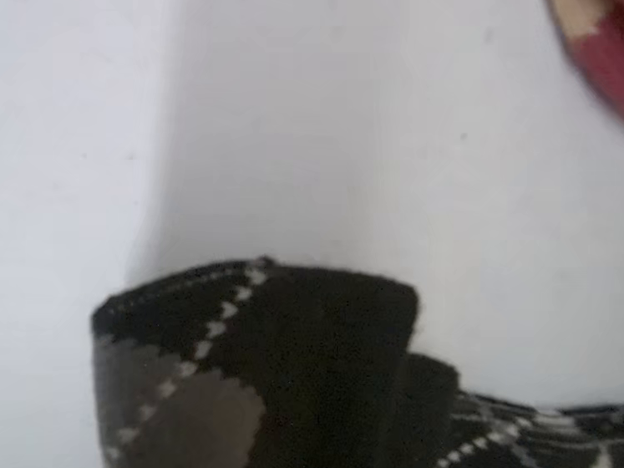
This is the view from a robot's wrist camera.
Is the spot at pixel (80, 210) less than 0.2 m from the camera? Yes.
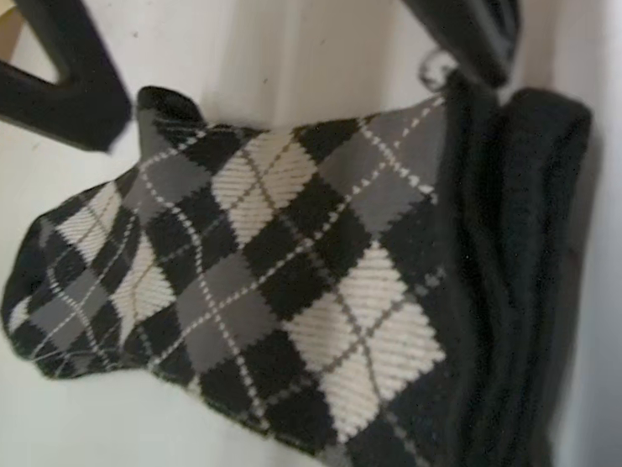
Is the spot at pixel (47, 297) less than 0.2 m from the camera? No.
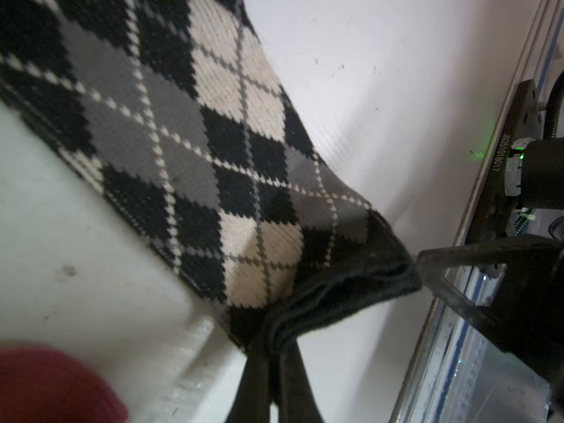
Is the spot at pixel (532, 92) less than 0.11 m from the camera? No.
